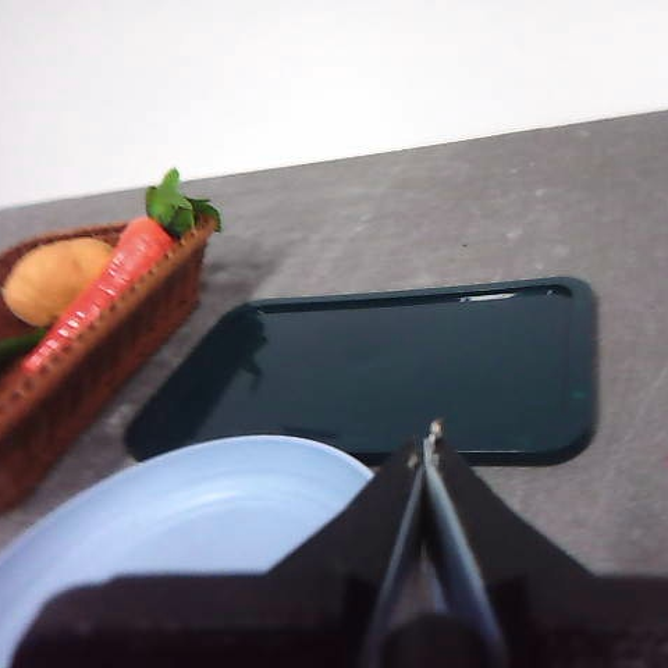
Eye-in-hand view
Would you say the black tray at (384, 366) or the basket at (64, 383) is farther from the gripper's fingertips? The basket
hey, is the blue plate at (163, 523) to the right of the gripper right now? No
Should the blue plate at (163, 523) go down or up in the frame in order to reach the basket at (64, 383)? Up
